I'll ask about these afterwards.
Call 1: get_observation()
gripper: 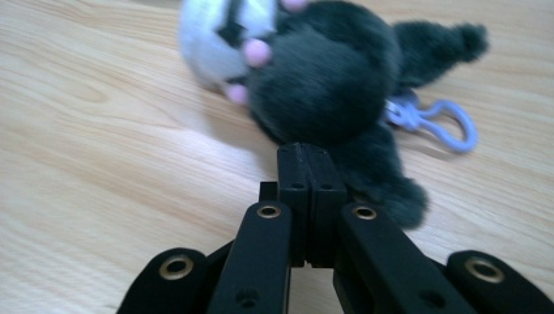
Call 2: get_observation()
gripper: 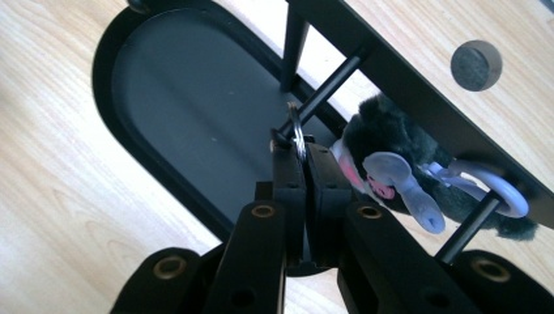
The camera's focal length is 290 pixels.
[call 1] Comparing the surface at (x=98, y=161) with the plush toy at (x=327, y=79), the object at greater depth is the surface at (x=98, y=161).
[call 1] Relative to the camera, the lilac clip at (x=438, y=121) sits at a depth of 145 millimeters.
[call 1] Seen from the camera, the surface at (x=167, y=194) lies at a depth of 126 millimeters.
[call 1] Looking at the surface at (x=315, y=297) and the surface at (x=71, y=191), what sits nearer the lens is the surface at (x=315, y=297).
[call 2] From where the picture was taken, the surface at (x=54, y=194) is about 284 millimeters away.
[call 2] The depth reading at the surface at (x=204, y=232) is 283 millimeters.
